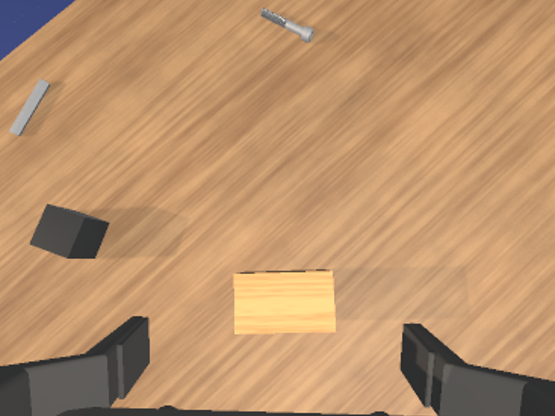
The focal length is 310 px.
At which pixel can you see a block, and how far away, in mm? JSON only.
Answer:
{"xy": [285, 301], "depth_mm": 161}

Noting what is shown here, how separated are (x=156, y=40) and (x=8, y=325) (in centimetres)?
22.7

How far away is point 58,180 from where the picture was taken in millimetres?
220

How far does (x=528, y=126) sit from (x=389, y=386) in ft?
0.641

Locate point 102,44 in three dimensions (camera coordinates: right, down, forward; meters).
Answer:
(-0.133, -0.123, 0.238)

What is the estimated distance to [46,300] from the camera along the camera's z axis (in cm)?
20.5

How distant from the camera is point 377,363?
0.190 m

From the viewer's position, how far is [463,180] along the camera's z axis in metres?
0.208

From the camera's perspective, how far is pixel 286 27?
228mm

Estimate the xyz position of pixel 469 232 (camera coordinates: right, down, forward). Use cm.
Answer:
(12.5, 1.6, 20.2)

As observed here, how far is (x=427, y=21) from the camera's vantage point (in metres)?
0.229

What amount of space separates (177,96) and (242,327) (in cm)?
16.8

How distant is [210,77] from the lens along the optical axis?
229 mm

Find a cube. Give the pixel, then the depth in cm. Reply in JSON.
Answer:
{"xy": [68, 233], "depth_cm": 18.6}

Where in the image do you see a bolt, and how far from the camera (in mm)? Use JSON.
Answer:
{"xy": [289, 24], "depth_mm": 226}

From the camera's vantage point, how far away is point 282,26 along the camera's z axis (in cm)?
22.9

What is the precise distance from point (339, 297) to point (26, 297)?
0.211 m
